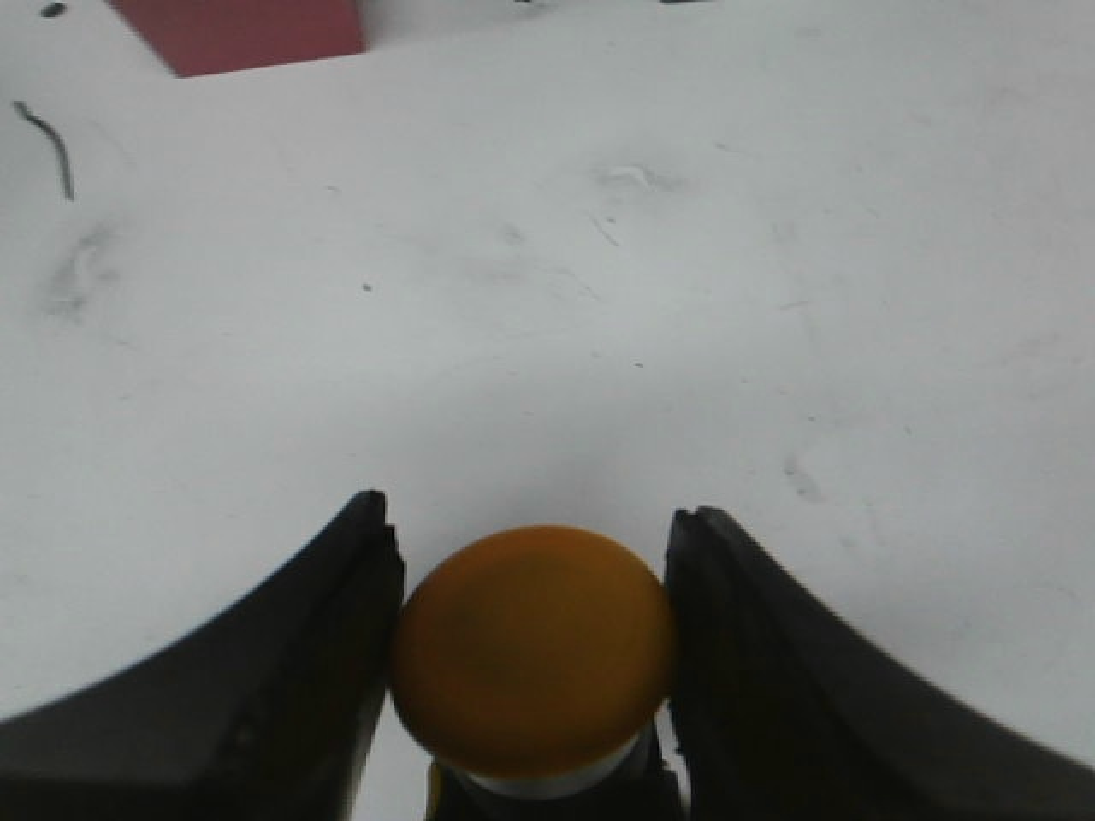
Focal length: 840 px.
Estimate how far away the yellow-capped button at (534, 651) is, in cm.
10.5
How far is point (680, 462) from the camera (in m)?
0.257
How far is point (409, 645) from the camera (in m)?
0.105
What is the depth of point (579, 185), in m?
0.266
